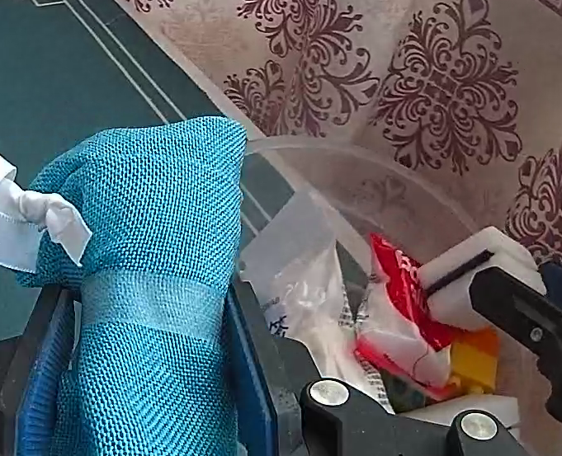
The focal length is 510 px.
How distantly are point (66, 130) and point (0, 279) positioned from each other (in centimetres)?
11.6

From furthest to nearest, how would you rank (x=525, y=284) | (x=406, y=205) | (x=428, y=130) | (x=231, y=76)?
(x=231, y=76), (x=428, y=130), (x=406, y=205), (x=525, y=284)

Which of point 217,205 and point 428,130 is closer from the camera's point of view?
point 217,205

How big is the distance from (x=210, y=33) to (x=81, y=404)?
0.412 metres

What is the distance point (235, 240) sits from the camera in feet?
0.377

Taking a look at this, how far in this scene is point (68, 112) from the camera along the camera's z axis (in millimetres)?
304

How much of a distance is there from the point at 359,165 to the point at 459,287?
0.439ft

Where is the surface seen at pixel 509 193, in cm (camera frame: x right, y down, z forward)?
(15.8, -1.9, 32.3)

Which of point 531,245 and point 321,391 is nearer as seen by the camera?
point 321,391

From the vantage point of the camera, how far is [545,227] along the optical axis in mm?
273

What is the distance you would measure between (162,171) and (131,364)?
0.043 meters

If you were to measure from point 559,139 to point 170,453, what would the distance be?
0.282 metres

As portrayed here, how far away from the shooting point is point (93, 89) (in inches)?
12.86

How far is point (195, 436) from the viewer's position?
0.088 metres

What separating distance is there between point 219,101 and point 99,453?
31.8 centimetres

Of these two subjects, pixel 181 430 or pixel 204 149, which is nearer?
pixel 181 430

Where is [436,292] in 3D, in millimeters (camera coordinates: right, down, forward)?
(71, 30, 223)

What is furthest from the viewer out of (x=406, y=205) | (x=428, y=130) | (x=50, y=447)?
(x=428, y=130)

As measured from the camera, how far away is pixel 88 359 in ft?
0.293

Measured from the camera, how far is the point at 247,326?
100mm

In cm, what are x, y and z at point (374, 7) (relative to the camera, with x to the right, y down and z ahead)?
(5.7, -11.8, 26.0)

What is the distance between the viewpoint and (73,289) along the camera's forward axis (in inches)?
4.12

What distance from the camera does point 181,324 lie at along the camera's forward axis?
99 mm
